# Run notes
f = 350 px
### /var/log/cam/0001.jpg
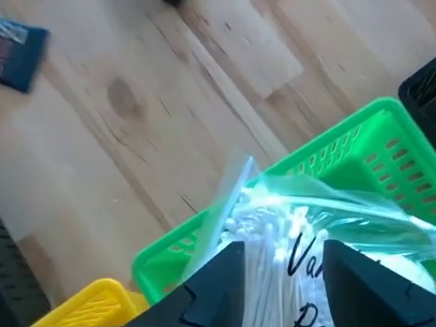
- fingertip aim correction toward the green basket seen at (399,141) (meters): 0.062 right and 0.018 up
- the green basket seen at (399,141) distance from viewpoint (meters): 0.176
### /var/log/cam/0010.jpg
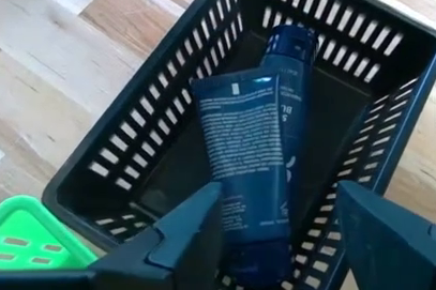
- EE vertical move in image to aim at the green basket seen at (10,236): down
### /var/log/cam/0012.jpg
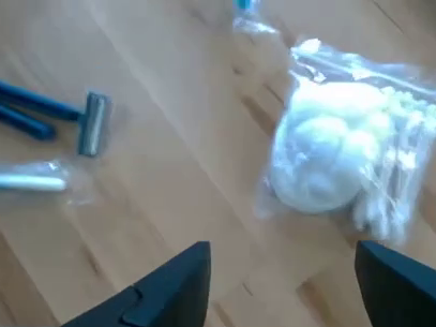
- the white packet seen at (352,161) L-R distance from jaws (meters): 0.039 right
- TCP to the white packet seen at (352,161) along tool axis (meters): 0.080
